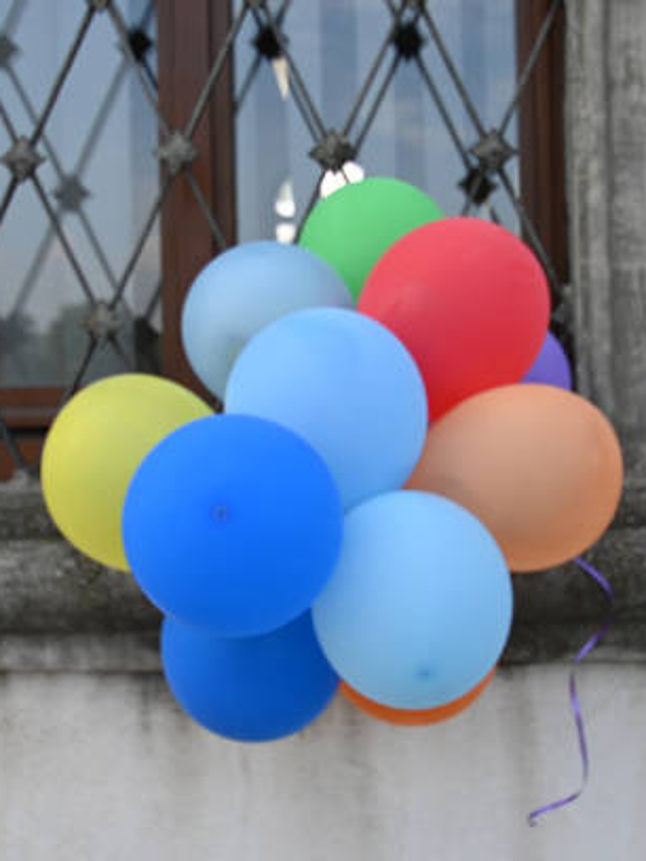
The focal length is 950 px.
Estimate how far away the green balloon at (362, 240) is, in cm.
145.3
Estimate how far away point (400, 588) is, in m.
1.132
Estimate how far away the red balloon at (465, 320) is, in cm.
126.9
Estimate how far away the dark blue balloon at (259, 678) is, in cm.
131.2
